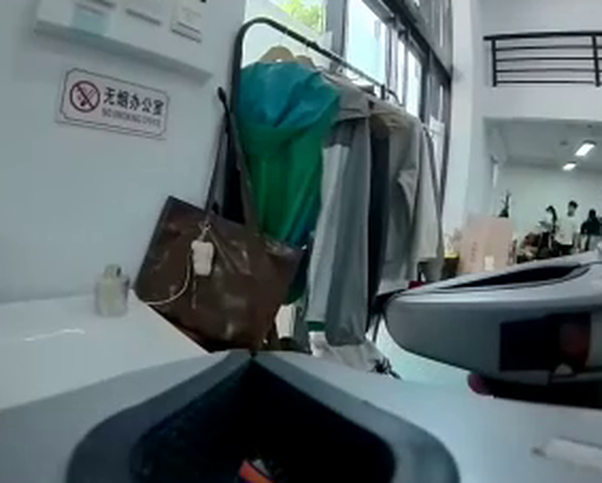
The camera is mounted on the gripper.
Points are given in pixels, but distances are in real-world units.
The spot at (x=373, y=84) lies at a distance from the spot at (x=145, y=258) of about 1090 millimetres.
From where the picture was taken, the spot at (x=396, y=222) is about 1215 millimetres away.
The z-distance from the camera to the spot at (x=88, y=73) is 496 millimetres.
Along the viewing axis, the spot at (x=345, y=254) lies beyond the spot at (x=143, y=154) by 216 millimetres.
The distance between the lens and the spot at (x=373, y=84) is 1221 millimetres.
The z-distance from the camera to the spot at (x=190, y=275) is 678 millimetres.
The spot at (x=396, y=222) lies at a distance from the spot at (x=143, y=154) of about 923 millimetres.
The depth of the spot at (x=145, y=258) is 693 millimetres.
